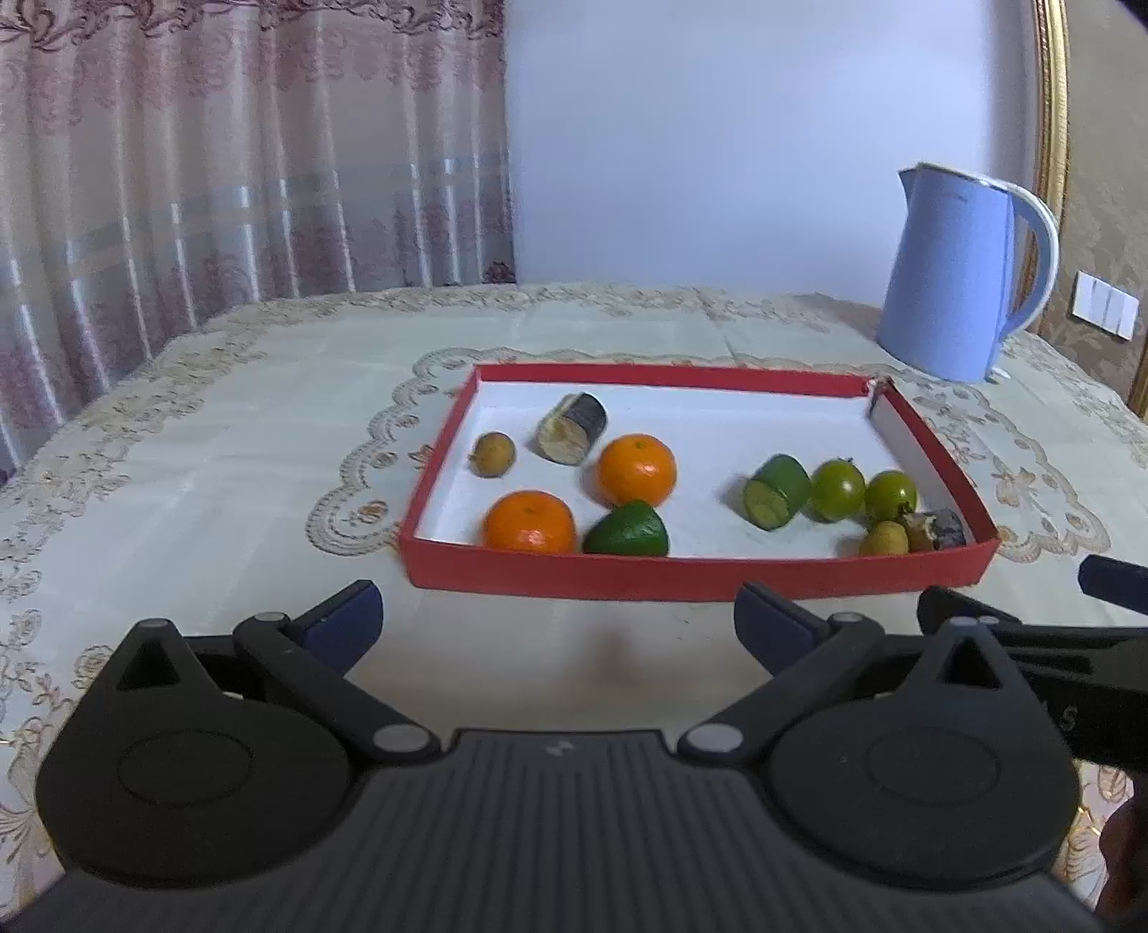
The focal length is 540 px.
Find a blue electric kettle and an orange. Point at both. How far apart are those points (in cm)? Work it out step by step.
Blue electric kettle: at (946, 319), depth ≈ 44.0 cm
Orange: at (636, 464), depth ≈ 27.3 cm
Offset in the image plane ≈ 39.4 cm
Depth offset = 44.0 − 27.3 = 16.7 cm
Total distance = √(offset in the image plane² + depth offset²) = √(39.4² + 16.7²) = 42.8 cm
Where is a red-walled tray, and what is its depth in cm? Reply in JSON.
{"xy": [723, 423], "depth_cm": 36.7}
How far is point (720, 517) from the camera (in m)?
0.286
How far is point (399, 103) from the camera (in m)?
0.919
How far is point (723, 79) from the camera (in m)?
0.884
